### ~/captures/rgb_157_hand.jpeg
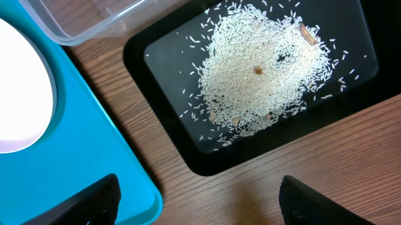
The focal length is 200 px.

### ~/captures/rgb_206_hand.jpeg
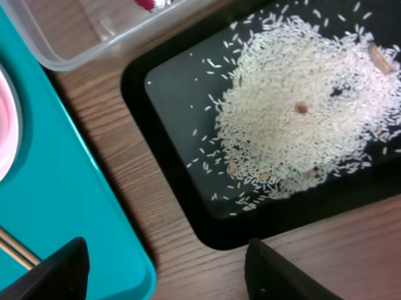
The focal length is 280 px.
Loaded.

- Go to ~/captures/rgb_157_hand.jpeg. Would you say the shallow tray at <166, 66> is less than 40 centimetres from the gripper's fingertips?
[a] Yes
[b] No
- a
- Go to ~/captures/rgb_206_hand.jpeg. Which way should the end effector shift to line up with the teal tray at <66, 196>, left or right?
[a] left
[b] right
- a
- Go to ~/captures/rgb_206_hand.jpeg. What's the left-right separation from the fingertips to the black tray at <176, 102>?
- right by 1.0 centimetres
